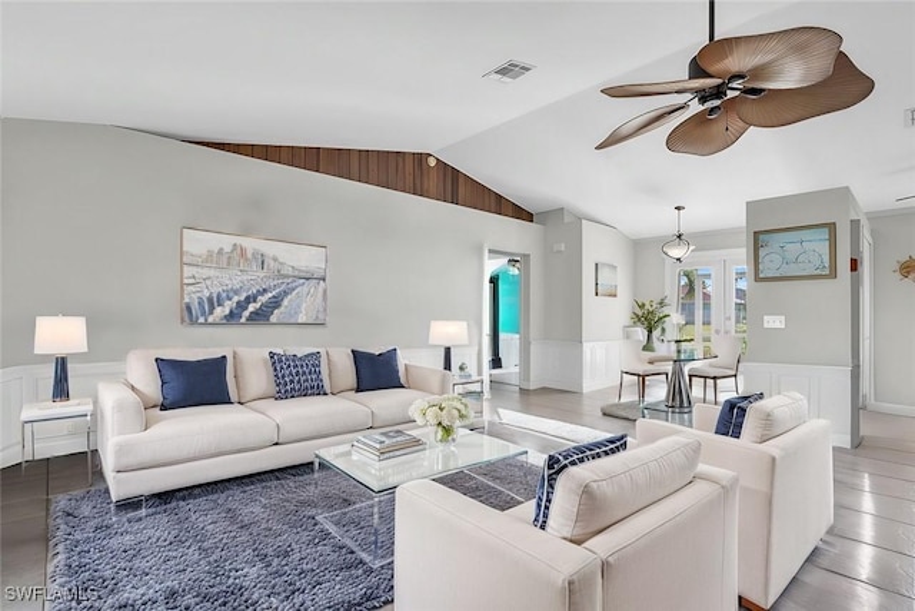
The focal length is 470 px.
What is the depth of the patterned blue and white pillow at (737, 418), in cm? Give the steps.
Endpoints: (759, 392), (732, 438)
True size ≈ 25.3 cm
Size in the image = √((759 - 732)² + (438 - 392)²) = 53 px
Distance = focal length · true size / size in the image = 470 · 25.3 / 53 = 224.4 cm
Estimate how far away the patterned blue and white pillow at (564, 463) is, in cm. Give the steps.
Endpoints: (533, 525), (625, 434)
True size ≈ 38.7 cm
Size in the image = √((625 - 533)² + (525 - 434)²) = 129 px
Distance = focal length · true size / size in the image = 470 · 38.7 / 129 = 141.0 cm
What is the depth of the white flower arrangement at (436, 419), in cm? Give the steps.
Endpoints: (409, 414), (471, 414)
True size ≈ 37.3 cm
Size in the image = 471 - 409 = 62 px
Distance = focal length · true size / size in the image = 470 · 37.3 / 62 = 282.8 cm
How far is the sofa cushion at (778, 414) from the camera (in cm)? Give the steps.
Endpoints: (740, 437), (808, 409)
True size ≈ 33.4 cm
Size in the image = √((808 - 740)² + (437 - 409)²) = 74 px
Distance = focal length · true size / size in the image = 470 · 33.4 / 74 = 212.1 cm
